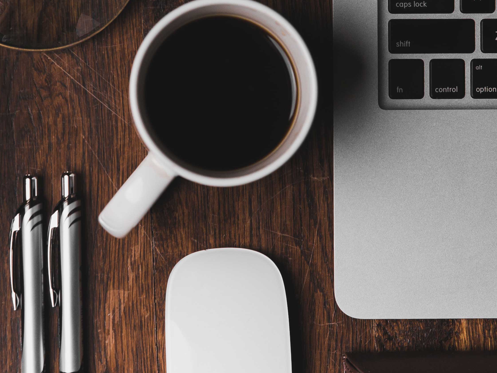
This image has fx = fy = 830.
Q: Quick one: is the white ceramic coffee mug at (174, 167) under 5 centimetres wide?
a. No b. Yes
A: a. No
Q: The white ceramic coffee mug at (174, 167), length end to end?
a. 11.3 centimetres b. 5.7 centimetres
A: a. 11.3 centimetres
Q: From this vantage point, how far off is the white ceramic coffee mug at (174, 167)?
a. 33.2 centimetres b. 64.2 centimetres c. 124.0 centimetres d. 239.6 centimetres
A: a. 33.2 centimetres
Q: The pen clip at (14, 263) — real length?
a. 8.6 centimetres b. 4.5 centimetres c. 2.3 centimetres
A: b. 4.5 centimetres
